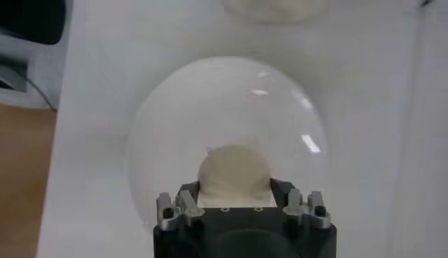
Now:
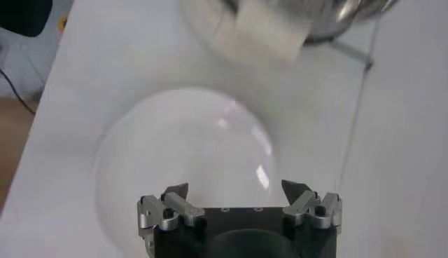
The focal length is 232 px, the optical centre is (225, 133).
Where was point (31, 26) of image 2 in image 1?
[50, 35]
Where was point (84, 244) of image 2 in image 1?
[128, 243]
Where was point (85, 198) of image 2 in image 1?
[122, 195]
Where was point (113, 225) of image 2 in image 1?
[155, 221]
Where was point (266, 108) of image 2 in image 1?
[305, 72]
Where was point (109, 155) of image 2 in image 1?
[139, 146]
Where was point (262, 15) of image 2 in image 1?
out of view
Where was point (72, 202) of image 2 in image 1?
[109, 201]
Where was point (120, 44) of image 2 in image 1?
[133, 22]
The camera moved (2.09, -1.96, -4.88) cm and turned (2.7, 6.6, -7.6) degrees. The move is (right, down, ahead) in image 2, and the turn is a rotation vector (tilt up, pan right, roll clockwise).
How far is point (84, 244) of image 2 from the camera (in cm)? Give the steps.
Same point in image 1: (128, 243)
Lens distortion: small
With the camera's turn undone = (128, 243) rotated by (-2.7, -6.6, 7.6) degrees = (76, 247)
Disparity in x = 76 − 84 = -8 px, too small to triangulate
Depth by eye ≈ 35.9 cm
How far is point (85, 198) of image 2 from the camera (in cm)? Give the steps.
Same point in image 1: (122, 195)
Lens distortion: small
With the camera's turn undone = (122, 195) rotated by (-2.7, -6.6, 7.6) degrees = (78, 194)
Disparity in x = 78 − 85 = -7 px, too small to triangulate
Depth by eye ≈ 35.9 cm
